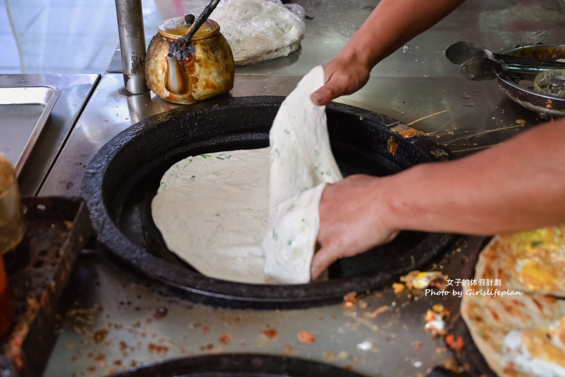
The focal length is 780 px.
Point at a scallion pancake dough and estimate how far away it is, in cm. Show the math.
Pixel: (253, 200)
Edge pixels: (190, 262), (326, 125)
Size in pixels = √((326 − 190)² + (262 − 125)²) = 193 px
True size ≈ 22.6 cm
Depth = focal length × true size / size in pixels = 780 × 22.6 / 193 = 91.3 cm
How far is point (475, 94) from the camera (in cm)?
112.6
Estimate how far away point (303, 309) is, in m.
0.765
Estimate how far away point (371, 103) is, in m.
1.093
